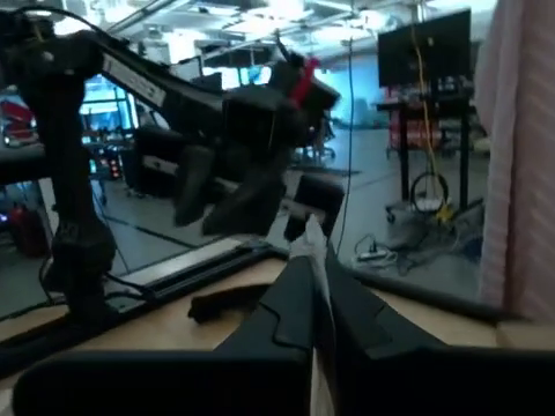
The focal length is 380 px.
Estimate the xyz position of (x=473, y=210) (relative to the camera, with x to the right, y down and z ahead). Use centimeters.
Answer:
(147.3, 2.2, 283.7)

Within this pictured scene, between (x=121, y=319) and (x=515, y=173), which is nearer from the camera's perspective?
(x=121, y=319)

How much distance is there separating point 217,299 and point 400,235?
2.376 m

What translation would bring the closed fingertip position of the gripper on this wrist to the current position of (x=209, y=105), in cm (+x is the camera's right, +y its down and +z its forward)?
(-7.9, -12.5, 27.9)

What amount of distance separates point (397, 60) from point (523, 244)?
2.086 m

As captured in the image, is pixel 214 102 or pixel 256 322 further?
pixel 214 102

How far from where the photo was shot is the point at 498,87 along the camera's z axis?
955 mm

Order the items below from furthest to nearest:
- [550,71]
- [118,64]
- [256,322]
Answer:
[550,71], [118,64], [256,322]

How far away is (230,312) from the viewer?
0.596 m

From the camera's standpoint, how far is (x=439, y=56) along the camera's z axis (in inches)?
96.49

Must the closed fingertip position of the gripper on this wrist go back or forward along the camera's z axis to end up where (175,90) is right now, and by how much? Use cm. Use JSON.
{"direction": "forward", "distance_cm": 30.1}

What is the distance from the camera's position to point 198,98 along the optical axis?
0.399 metres

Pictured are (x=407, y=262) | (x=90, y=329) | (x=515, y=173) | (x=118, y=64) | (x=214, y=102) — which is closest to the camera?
(x=214, y=102)

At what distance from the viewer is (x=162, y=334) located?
0.558m

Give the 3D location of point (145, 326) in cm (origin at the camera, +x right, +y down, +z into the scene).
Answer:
(-20.8, 18.6, 58.4)

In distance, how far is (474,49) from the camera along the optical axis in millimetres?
2419

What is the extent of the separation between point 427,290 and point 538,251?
0.595m

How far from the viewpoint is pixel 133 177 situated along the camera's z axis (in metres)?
0.344

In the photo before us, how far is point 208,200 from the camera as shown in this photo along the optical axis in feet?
1.033

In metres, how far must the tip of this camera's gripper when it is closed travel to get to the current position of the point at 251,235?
0.210

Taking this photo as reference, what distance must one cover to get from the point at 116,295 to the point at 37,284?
8.963 feet

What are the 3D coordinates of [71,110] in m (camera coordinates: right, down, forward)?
(-0.272, -0.129, 0.488)

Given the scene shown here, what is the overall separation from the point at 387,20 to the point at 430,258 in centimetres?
419.2

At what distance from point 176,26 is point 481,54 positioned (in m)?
4.939

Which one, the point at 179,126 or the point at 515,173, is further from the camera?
the point at 515,173

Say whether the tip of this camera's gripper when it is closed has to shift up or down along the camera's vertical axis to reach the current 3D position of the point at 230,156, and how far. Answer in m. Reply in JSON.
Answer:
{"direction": "up", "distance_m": 0.065}

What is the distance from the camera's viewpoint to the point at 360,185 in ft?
13.935
